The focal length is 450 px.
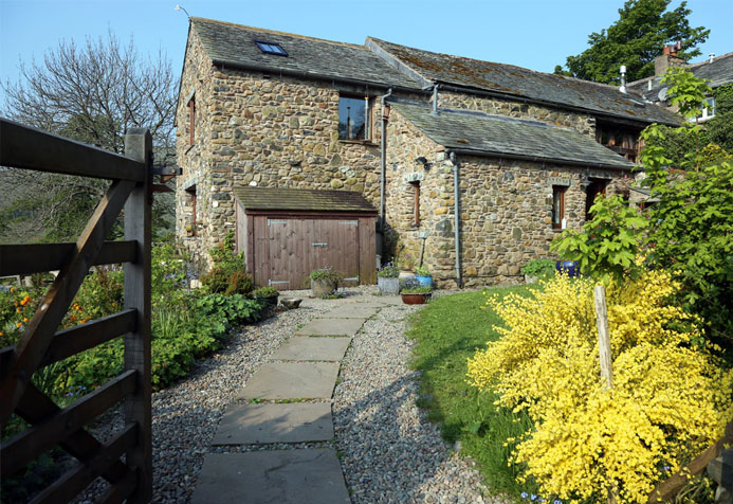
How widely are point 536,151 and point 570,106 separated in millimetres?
4396

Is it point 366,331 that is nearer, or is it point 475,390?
point 475,390

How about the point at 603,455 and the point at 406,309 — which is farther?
the point at 406,309

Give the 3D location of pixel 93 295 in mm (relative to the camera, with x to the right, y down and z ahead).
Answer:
(-3637, 585, 6039)

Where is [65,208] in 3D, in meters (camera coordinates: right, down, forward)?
(-11.93, -1.74, 17.94)

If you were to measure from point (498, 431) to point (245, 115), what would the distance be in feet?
34.8

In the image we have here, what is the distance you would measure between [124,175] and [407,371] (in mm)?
3643

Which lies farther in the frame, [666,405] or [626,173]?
[626,173]

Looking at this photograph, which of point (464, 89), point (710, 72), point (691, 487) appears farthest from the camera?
point (710, 72)

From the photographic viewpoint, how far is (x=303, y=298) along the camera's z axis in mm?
9898

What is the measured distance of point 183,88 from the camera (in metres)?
15.2

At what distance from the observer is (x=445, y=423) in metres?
3.53

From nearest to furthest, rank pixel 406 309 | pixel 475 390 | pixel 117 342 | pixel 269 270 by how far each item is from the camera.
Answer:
1. pixel 475 390
2. pixel 117 342
3. pixel 406 309
4. pixel 269 270

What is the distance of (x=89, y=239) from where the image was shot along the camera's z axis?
184 centimetres

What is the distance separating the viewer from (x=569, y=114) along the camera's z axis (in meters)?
15.3

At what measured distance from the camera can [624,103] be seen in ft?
58.9

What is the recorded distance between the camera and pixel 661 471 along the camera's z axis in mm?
2621

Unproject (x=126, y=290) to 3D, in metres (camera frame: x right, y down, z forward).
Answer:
(-1.27, 0.20, 2.39)

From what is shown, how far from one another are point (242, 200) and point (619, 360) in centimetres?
947

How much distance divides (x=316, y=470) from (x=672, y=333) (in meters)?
2.66

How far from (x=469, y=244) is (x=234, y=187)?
20.1 ft

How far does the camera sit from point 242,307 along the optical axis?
702 cm

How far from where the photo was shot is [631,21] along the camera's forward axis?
102 feet
